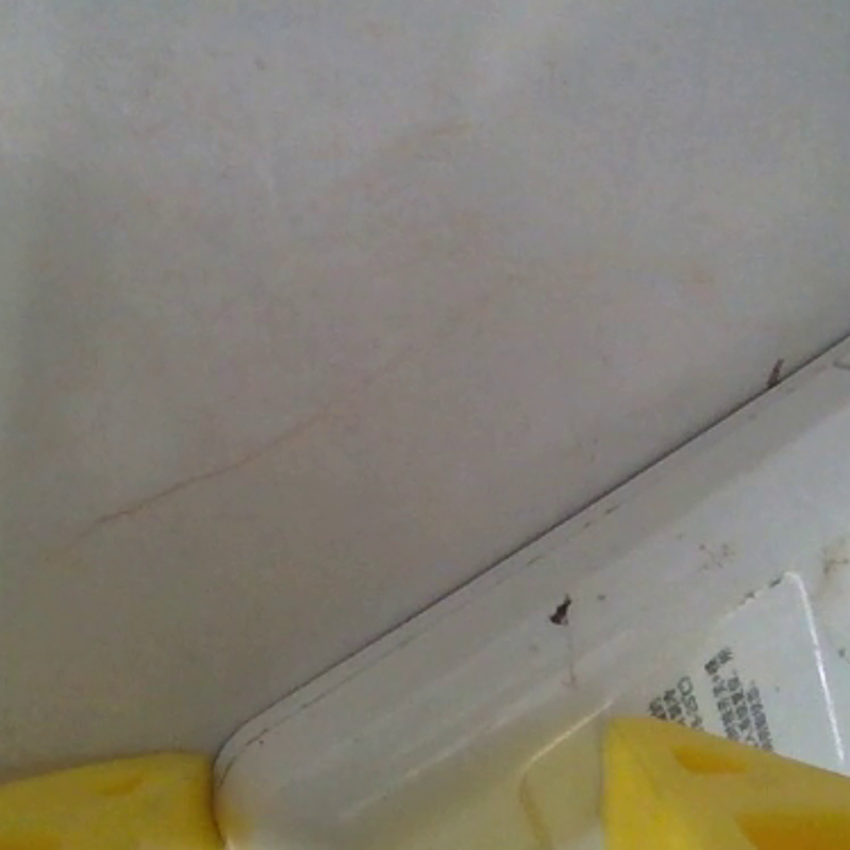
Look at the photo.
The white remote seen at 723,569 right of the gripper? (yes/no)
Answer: Yes.
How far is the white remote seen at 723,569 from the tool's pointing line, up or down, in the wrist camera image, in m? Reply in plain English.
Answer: In the gripper frame, the vertical correction needed to align with the white remote seen at 723,569 is 0.018m up.
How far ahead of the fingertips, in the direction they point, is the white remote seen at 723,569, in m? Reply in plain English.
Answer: Projected onto the approach axis, the distance from the fingertips to the white remote seen at 723,569 comes to 0.010m.
